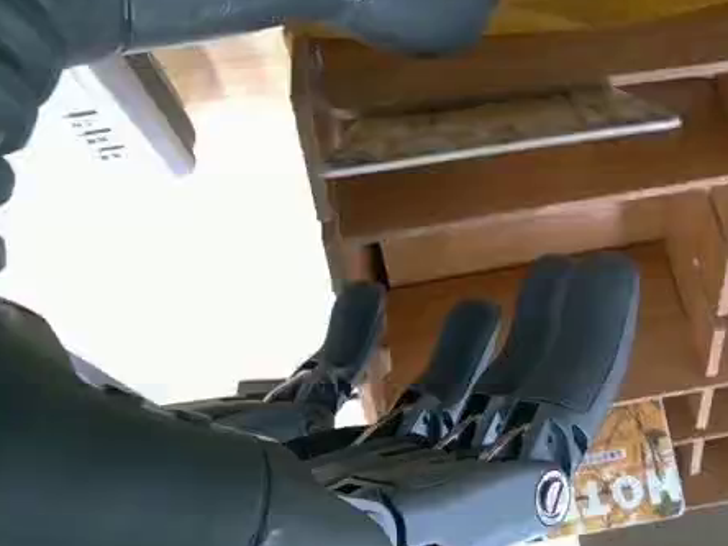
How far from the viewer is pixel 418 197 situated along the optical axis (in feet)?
0.540

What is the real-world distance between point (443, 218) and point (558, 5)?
0.175 feet

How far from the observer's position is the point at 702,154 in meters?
0.153

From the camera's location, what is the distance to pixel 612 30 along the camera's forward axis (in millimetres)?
142

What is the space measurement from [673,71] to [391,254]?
0.109 metres

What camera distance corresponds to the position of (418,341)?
0.223 metres

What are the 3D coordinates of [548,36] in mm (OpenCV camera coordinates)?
(39, -50, 144)

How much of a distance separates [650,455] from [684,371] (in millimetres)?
31

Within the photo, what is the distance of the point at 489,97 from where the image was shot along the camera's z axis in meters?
0.138

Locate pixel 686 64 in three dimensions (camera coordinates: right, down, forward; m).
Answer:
(0.066, -0.043, 0.134)

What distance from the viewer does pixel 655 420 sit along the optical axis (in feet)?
0.696

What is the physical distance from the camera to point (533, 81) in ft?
0.454

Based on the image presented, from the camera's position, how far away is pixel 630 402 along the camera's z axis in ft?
0.658

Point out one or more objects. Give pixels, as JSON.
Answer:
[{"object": "card", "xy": [495, 128]}]
